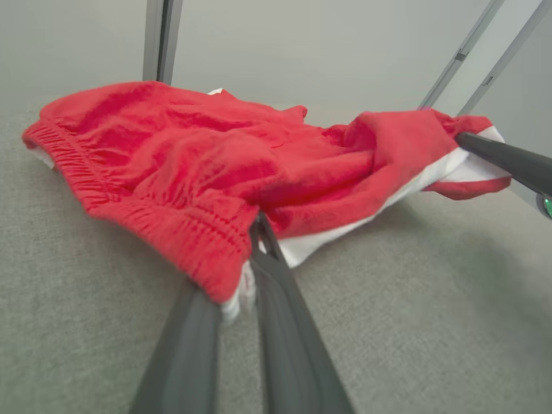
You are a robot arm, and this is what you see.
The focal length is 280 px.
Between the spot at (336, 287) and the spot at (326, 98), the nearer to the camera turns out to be the spot at (336, 287).
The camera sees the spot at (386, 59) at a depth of 85 centimeters.
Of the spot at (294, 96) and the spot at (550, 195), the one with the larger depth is the spot at (294, 96).
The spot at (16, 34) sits 38 centimeters from the camera.
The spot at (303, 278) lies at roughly 18 centimeters from the camera.
